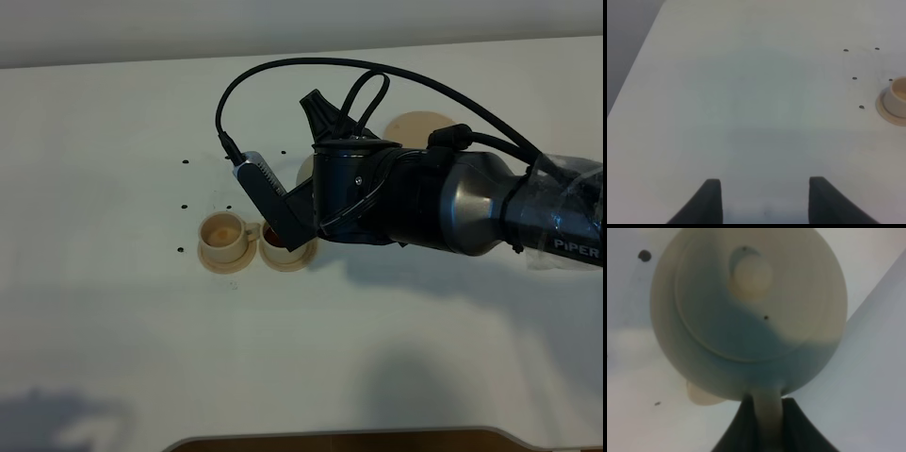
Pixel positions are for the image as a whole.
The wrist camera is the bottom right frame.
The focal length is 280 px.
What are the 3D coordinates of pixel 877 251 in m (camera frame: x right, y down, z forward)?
(0.151, -0.112, 0.361)

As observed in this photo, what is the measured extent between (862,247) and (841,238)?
0.047m

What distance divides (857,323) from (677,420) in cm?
31.6

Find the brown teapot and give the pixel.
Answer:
[747,312]

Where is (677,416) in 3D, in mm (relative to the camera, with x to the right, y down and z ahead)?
(-104, 98, 368)

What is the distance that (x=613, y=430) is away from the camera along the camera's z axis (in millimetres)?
314

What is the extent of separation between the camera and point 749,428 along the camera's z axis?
0.303ft

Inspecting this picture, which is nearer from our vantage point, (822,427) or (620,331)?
(620,331)

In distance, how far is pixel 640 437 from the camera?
0.352m

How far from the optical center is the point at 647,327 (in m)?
0.242

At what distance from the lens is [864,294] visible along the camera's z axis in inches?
16.71

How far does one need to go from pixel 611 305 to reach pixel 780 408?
163mm

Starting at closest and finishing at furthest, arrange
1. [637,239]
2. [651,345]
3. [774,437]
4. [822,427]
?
1. [774,437]
2. [637,239]
3. [651,345]
4. [822,427]

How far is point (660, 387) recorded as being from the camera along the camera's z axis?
12.07 inches

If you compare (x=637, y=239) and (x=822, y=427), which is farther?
(x=822, y=427)

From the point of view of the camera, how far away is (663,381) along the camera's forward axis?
302 mm

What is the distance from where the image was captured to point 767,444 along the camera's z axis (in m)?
0.098
